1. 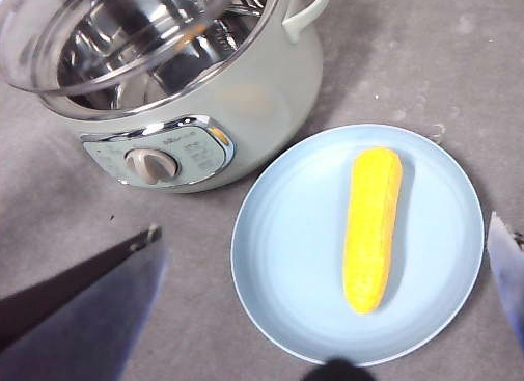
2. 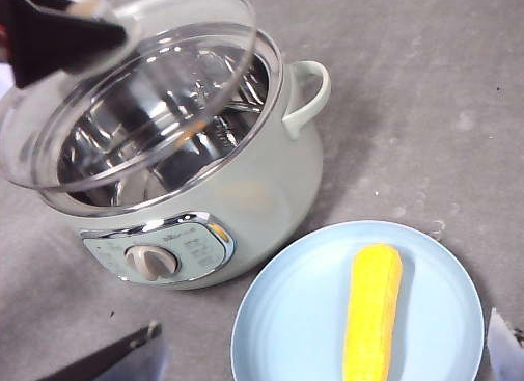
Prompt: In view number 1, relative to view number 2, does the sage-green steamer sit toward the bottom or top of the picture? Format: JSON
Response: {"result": "top"}

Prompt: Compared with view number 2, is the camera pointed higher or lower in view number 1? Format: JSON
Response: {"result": "lower"}

